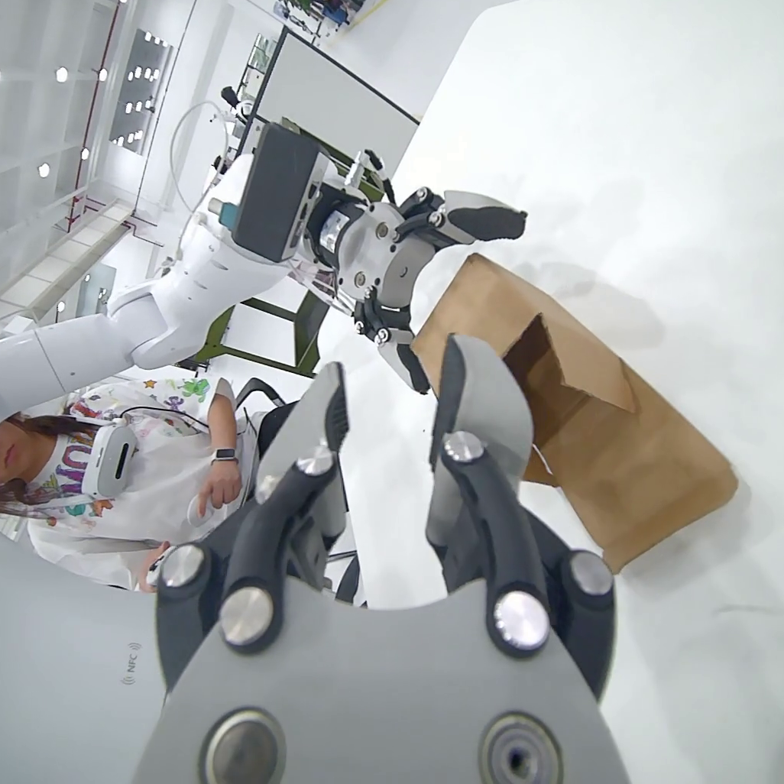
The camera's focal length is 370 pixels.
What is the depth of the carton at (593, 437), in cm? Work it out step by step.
True size ≈ 18.5 cm
Edge pixels: (446, 290), (681, 526)
Size in the image = √((681 - 446)² + (526 - 290)²) = 333 px
Depth = focal length · true size / size in the image = 370 · 18.5 / 333 = 20.6 cm
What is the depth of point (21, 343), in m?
0.40
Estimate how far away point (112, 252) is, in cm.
492.9
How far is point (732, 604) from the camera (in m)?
0.15
